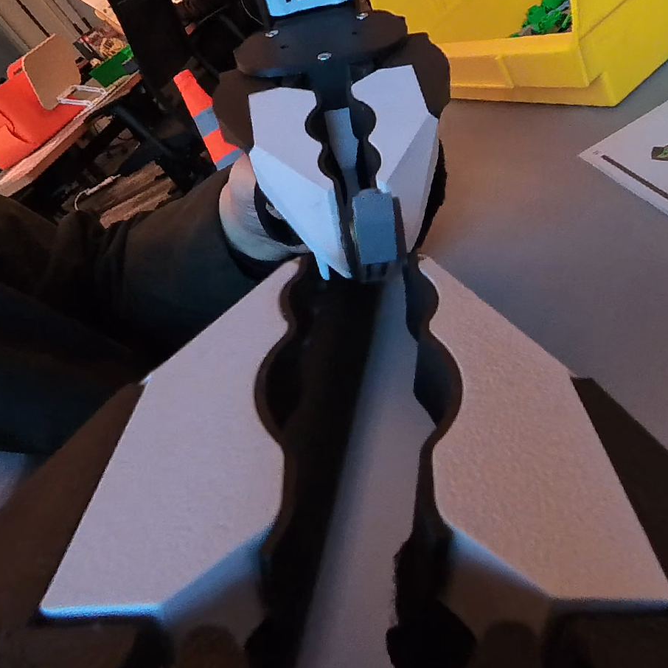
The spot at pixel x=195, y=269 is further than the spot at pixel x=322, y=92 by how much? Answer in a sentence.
From the camera, the spot at pixel x=195, y=269 is more distant than the spot at pixel x=322, y=92 by 128 mm.
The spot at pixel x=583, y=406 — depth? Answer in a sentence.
The estimated depth of the spot at pixel x=583, y=406 from the camera is 88 mm.
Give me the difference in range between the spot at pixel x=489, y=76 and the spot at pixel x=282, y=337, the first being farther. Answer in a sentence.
Relative to the spot at pixel x=282, y=337, the spot at pixel x=489, y=76 is further back by 265 mm.
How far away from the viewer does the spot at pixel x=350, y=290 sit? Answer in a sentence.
The spot at pixel x=350, y=290 is at a depth of 318 mm.
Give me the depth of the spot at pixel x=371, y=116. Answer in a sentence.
Along the camera's viewing axis, the spot at pixel x=371, y=116 is 205 mm out.
